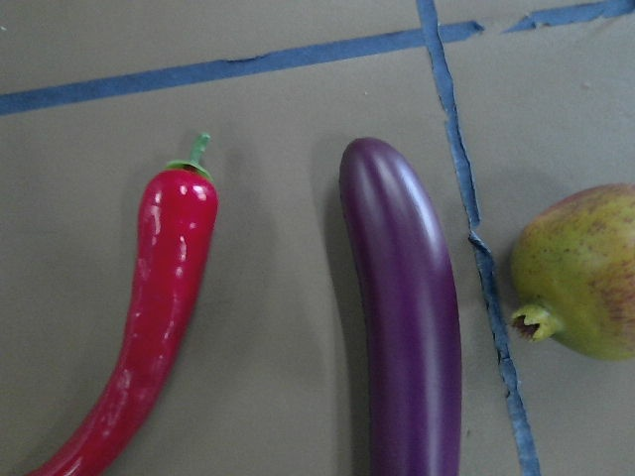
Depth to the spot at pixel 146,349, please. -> Around 19.3 centimeters.
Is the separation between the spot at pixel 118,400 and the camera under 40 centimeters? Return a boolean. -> True
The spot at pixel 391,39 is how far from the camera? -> The spot at pixel 391,39 sits about 24.2 centimeters away.
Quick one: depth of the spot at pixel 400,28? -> Roughly 24.3 centimeters from the viewpoint.
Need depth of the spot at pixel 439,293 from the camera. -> Roughly 20.3 centimeters from the viewpoint.
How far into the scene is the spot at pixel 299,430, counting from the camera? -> I'd estimate 22.3 centimeters.
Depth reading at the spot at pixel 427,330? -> Around 20.0 centimeters.
